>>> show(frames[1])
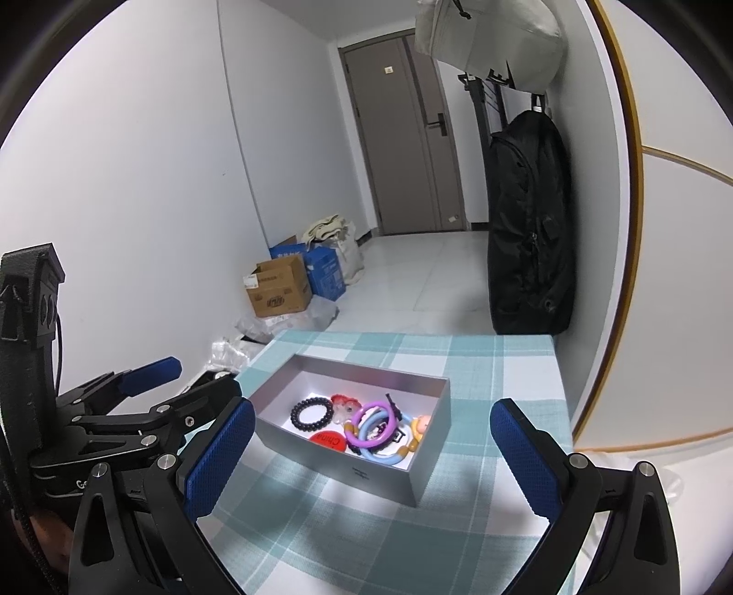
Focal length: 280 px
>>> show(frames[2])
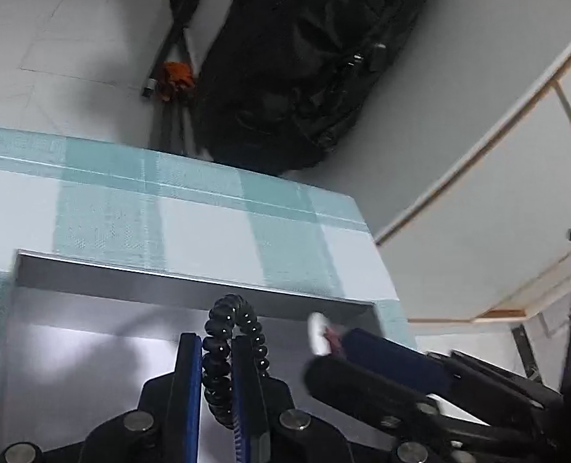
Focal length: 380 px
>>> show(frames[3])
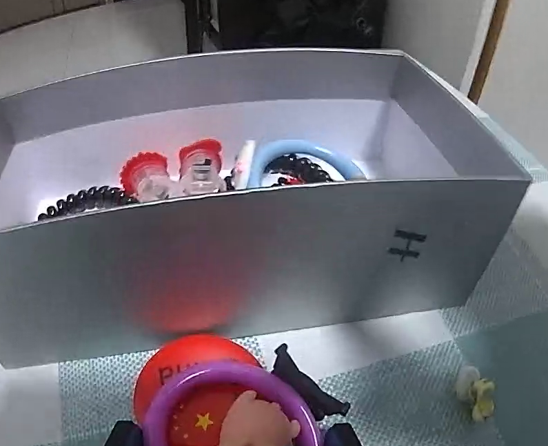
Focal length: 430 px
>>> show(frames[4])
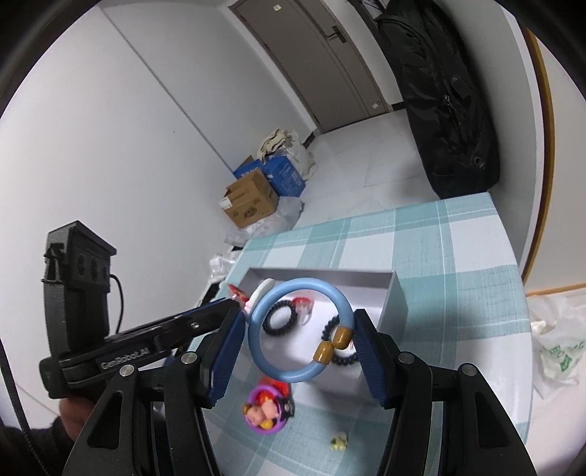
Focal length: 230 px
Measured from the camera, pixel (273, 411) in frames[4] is 6.9 inches away.
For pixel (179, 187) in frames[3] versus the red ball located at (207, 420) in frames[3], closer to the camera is the red ball located at (207, 420) in frames[3].
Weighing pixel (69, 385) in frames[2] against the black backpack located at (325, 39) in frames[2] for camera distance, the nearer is pixel (69, 385) in frames[2].
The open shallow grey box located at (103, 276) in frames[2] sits 5.5 inches from the camera.
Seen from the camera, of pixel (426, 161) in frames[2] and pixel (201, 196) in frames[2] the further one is pixel (426, 161) in frames[2].
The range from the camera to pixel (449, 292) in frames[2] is 31.0 inches.
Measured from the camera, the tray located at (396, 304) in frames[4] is 6.4 inches away.
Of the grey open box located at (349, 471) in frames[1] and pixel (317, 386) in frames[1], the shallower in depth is the grey open box located at (349, 471) in frames[1].
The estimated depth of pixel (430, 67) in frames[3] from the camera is 17.8 inches.
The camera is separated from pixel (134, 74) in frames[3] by 6.6 inches.
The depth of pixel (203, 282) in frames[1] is 41.8 inches.
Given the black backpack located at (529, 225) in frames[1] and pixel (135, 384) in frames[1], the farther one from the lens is the black backpack located at (529, 225) in frames[1].
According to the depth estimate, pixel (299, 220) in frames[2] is 12.8 inches from the camera.
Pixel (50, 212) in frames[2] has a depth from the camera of 7.7 inches.
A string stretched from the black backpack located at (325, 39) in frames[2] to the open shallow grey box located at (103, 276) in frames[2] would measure 14.4 inches.
